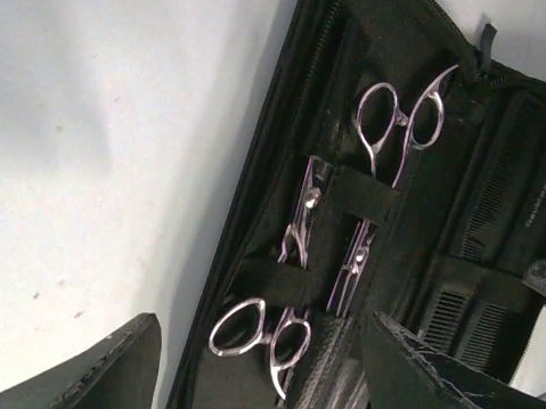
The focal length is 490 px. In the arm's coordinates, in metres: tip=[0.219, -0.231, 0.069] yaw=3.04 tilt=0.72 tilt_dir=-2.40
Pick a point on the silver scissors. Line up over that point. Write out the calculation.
Silver scissors: pixel (357, 252)
Going straight down, the gripper lands at: (183, 264)
Offset right in the picture ≈ 0.080 m
Offset up in the picture ≈ -0.006 m, ignoring height (the point only appears above the landing spot because of the viewpoint)
Picture right, in the arm's axes = (cos(yaw), sin(yaw)) = (cos(3.04), sin(3.04)) = (-0.995, 0.101)
Picture up, in the arm's axes = (-sin(yaw), cos(yaw)) = (-0.101, -0.995)
Move = offset right × picture right + offset up × picture up = 0.080 × (-0.995, 0.101) + (-0.006) × (-0.101, -0.995) = (-0.079, 0.014) m
New position = tip + move = (0.219, -0.231) + (-0.079, 0.014) = (0.140, -0.217) m
Length of the move = √((-0.079)² + 0.014²) = 0.080 m
Lined up before moving (within 0.02 m)? 0.080 ≥ 0.02, so no
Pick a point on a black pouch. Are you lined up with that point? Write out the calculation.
Black pouch: pixel (485, 206)
Going straight down, the gripper lands at: (183, 264)
Offset right in the picture ≈ 0.166 m
Offset up in the picture ≈ 0.006 m
Picture right, in the arm's axes = (cos(yaw), sin(yaw)) = (cos(3.04), sin(3.04)) = (-0.995, 0.101)
Picture up, in the arm's axes = (-sin(yaw), cos(yaw)) = (-0.101, -0.995)
Move = offset right × picture right + offset up × picture up = 0.166 × (-0.995, 0.101) + 0.006 × (-0.101, -0.995) = (-0.166, 0.011) m
New position = tip + move = (0.219, -0.231) + (-0.166, 0.011) = (0.053, -0.220) m
Length of the move = √((-0.166)² + 0.011²) = 0.166 m
Lined up (within 0.02 m)? 0.166 ≥ 0.02, so no
